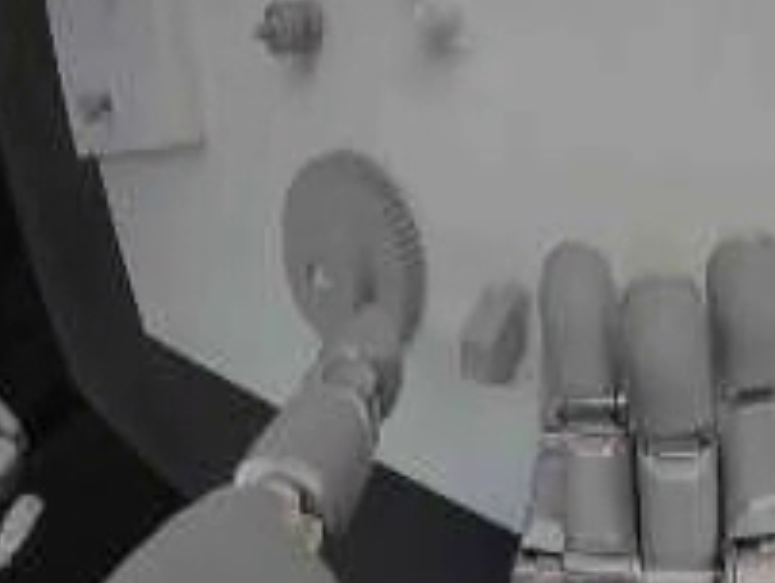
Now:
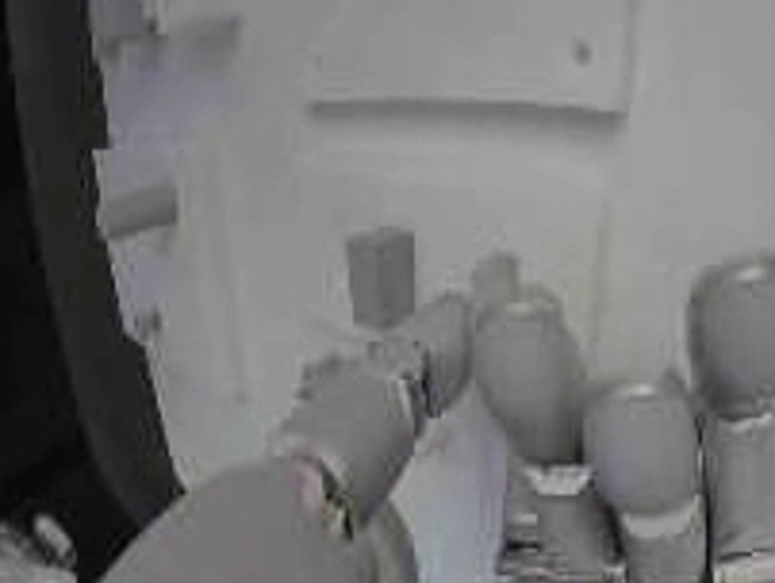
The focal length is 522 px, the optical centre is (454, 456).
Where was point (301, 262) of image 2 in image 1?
out of view
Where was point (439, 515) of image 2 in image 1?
[448, 157]
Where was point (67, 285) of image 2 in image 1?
[27, 174]
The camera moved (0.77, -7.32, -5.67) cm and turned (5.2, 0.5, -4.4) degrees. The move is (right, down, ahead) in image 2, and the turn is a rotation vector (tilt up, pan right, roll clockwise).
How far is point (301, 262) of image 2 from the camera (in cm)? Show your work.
Same point in image 1: out of view, so can't triangulate
Depth ≈ 18.5 cm
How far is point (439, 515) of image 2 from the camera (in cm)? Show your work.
Same point in image 1: (448, 157)
Lens distortion: too large to triangulate
Depth ≈ 20.0 cm
